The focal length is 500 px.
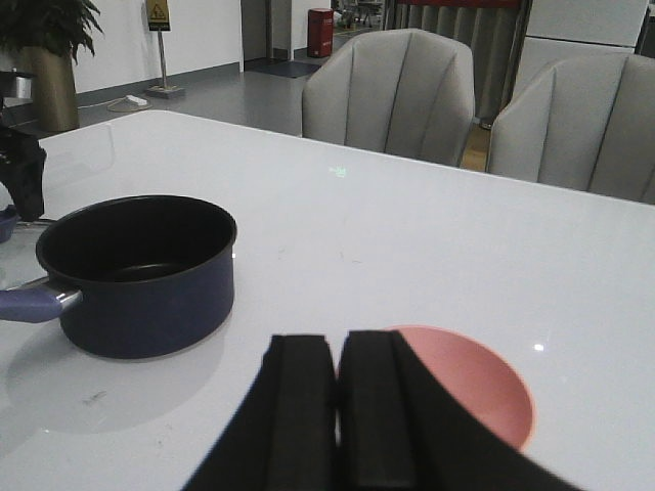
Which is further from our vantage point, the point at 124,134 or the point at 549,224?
the point at 124,134

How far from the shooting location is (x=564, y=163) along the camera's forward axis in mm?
1207

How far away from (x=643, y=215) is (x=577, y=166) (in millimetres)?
486

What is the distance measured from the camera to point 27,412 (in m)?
0.39

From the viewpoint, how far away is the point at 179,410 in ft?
1.29

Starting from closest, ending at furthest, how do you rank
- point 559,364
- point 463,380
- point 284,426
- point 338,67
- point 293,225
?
point 284,426, point 463,380, point 559,364, point 293,225, point 338,67

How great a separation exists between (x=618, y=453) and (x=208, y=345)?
0.34 metres

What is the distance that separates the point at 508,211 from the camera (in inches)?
29.47

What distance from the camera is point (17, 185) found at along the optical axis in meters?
0.50

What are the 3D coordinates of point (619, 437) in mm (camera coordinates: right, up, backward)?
(226, -156, -390)

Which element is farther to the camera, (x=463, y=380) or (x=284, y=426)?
(x=463, y=380)

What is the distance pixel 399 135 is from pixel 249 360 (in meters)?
1.07

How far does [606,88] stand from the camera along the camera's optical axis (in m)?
1.17

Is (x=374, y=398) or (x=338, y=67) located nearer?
(x=374, y=398)

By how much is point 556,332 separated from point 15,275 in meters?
0.56

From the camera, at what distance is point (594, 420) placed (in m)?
0.40

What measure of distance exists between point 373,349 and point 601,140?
127.4 centimetres

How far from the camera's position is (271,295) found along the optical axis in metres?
0.53

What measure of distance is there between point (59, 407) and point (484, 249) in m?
0.49

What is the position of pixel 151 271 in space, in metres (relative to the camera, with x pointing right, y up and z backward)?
(-0.188, -0.041, -0.550)

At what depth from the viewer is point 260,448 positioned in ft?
0.24

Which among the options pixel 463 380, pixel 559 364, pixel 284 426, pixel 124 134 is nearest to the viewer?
pixel 284 426

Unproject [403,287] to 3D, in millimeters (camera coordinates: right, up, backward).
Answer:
(88, -60, -557)
